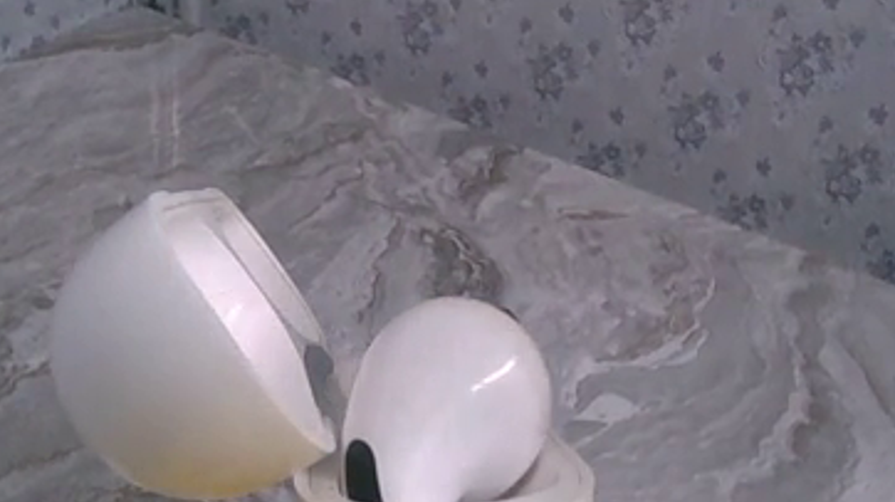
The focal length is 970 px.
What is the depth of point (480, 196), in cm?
65.6
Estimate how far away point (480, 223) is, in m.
0.631
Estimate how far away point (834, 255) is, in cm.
72.5
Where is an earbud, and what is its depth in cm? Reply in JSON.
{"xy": [451, 399], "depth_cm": 6.8}
